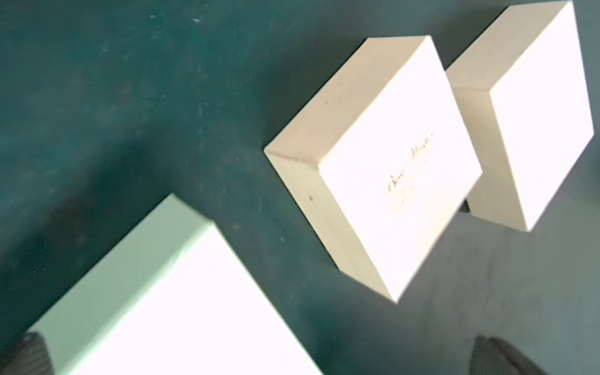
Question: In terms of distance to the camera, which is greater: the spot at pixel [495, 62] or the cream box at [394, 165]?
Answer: spot at pixel [495, 62]

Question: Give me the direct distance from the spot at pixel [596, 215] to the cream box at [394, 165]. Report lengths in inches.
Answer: 12.9

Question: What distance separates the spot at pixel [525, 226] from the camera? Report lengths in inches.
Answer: 10.5

